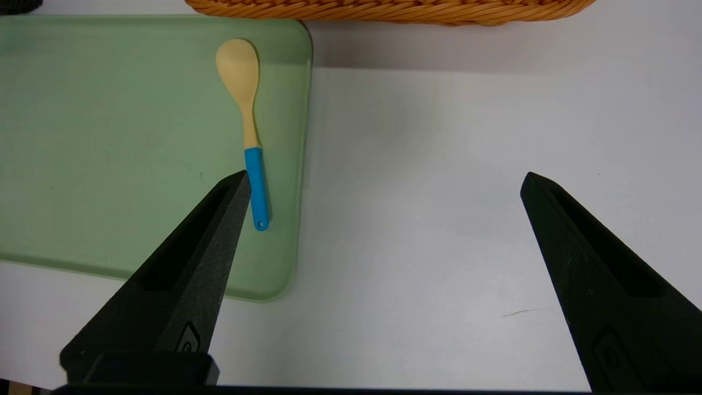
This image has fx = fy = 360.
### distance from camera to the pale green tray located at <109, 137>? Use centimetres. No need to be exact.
About 37 cm.

